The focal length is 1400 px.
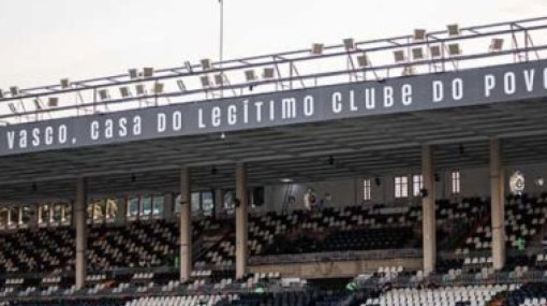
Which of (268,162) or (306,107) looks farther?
(268,162)

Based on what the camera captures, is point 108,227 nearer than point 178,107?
No

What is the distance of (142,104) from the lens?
184 feet

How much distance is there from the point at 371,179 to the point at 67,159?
615 inches

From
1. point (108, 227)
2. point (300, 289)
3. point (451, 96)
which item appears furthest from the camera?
point (108, 227)

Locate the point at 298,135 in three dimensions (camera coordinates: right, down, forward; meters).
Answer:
(1.00, -0.68, 55.50)

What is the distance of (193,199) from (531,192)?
64.4ft

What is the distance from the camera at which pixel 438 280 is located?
5662 centimetres

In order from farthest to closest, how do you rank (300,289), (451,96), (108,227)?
(108,227) > (300,289) > (451,96)

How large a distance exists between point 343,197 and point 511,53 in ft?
79.3

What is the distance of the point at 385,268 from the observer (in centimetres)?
6143

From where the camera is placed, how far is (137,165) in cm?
6473

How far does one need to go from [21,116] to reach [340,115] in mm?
16300

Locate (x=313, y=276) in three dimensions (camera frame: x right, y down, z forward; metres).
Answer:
(1.86, 5.71, 64.53)

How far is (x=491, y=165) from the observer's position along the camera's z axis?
182 ft

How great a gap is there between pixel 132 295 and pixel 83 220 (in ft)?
16.2

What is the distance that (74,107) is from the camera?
2250 inches

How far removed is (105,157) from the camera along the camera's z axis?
2437 inches

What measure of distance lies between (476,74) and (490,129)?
7407 millimetres

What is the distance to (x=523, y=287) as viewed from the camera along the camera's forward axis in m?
53.9

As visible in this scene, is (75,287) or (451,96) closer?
(451,96)

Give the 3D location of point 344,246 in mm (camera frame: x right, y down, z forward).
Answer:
(3316, 4337, 64877)

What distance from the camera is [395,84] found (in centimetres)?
4857
